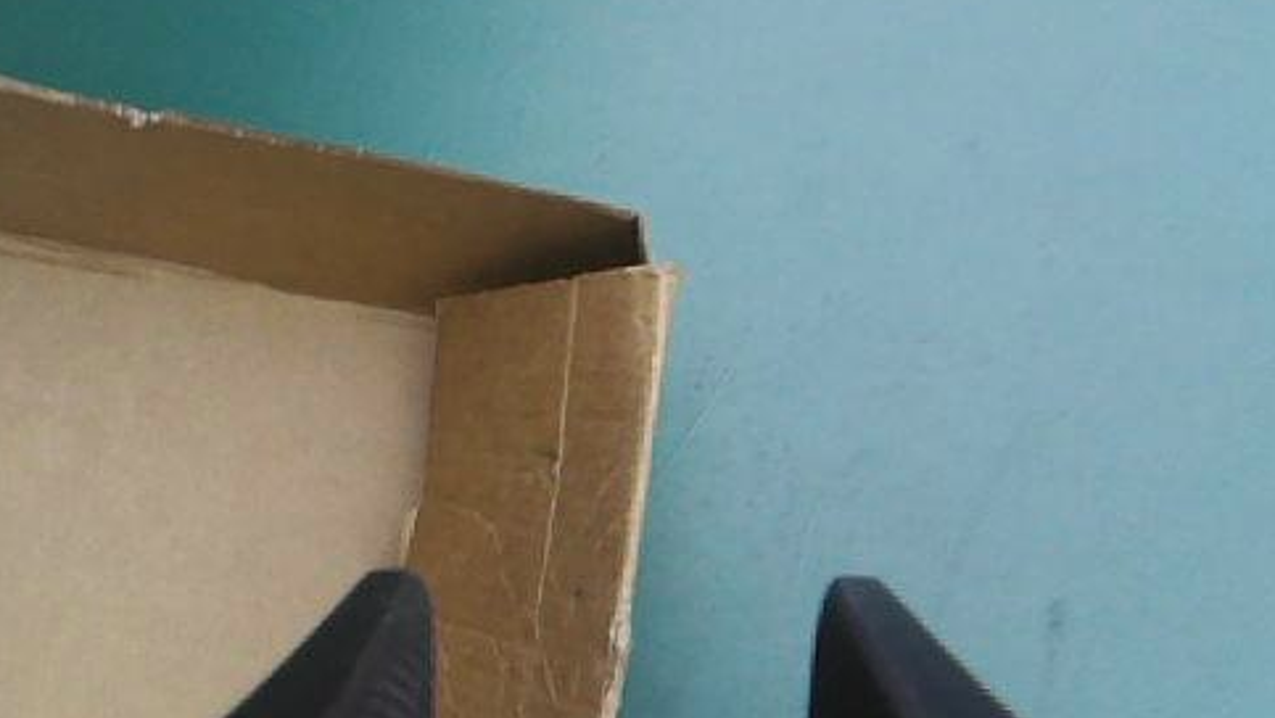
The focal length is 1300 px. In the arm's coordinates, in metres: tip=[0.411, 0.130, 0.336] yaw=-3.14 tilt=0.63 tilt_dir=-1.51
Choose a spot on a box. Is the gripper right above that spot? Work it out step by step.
Box: at (125, 378)
Where the gripper would land: (642, 672)
Gap right in the picture ≈ -0.147 m
Gap up in the picture ≈ 0.078 m
Picture right, in the arm's axes = (cos(yaw), sin(yaw)) = (cos(-3.14), sin(-3.14)) = (-1.000, -0.002)
Picture up, in the arm's axes = (-sin(yaw), cos(yaw)) = (0.002, -1.000)
Move = gap right * picture right + gap up * picture up = -0.147 * (-1.000, -0.002) + 0.078 * (0.002, -1.000) = (0.147, -0.078) m
Target = tip + move = (0.411, 0.130) + (0.147, -0.078) = (0.558, 0.052) m
Length of the move = sqrt(0.147^2 + (-0.078)^2) = 0.166 m
Lined up (within 0.02 m)? 0.166 >= 0.02, so no
